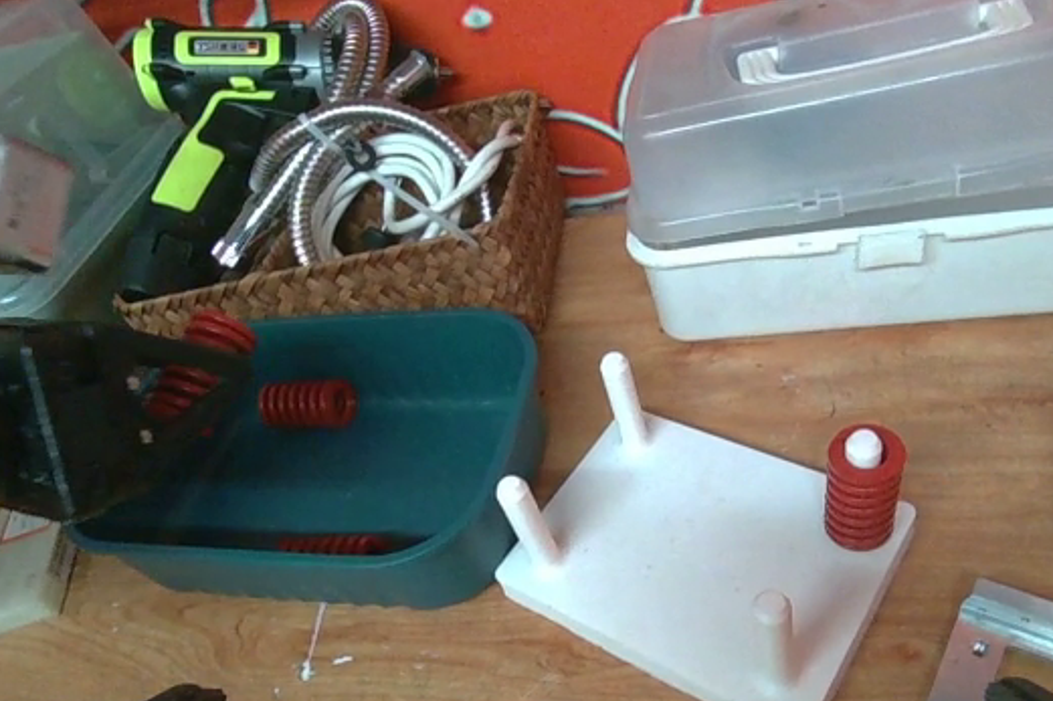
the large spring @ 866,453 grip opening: 27 millimetres.
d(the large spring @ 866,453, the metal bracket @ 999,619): 86 millimetres.
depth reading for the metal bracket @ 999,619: 309 millimetres.
